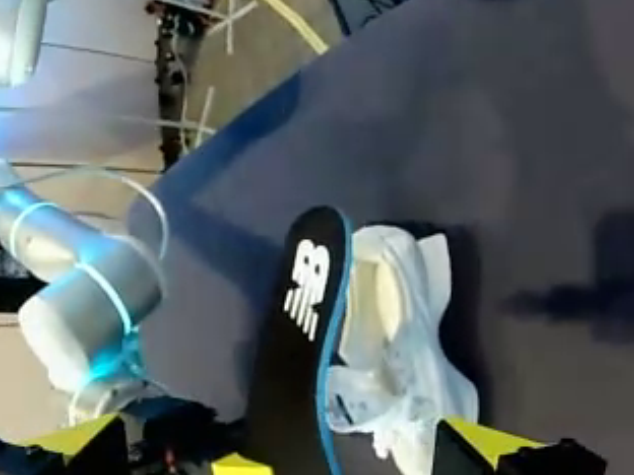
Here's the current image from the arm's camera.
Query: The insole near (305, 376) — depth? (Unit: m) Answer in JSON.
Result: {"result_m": 0.221}
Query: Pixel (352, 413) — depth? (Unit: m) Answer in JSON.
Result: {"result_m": 0.360}
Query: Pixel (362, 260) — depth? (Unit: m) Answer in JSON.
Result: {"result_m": 0.431}
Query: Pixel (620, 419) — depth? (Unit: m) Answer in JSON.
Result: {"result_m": 0.303}
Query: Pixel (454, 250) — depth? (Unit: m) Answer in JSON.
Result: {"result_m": 0.446}
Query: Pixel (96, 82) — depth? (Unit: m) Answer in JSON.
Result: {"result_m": 2.199}
